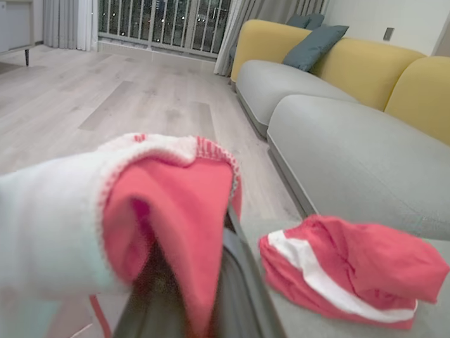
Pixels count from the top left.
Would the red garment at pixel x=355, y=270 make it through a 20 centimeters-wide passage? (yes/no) Yes
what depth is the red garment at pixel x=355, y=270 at 34.4 centimeters
